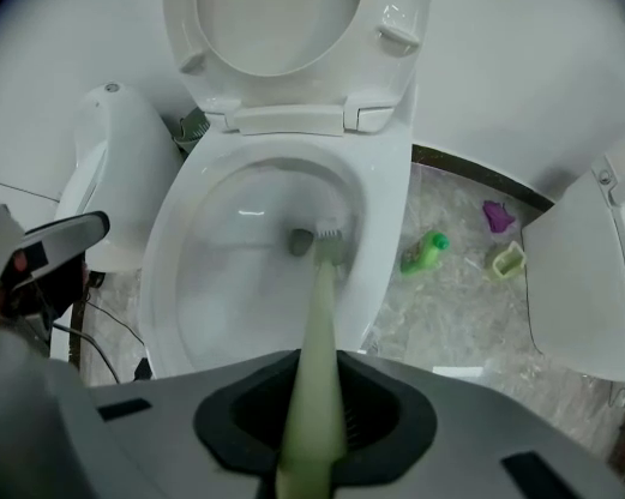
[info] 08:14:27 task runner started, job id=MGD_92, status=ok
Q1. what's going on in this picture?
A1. a gripper is holding a long-handled brush inside an open toilet bowl, with a few small items on the floor nearby.

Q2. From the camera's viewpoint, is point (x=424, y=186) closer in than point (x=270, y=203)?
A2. no

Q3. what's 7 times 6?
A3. 42

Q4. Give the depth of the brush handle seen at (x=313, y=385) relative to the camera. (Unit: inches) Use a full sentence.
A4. Relative to the camera, the brush handle seen at (x=313, y=385) sits at a depth of 2.8 inches.

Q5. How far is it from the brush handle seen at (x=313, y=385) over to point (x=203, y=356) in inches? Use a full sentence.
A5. The brush handle seen at (x=313, y=385) and point (x=203, y=356) sit about 9.4 inches from each other.

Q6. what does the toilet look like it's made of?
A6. it looks like glossy ceramic.

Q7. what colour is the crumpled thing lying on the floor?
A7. purple

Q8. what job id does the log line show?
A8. the job id is MGD_92.

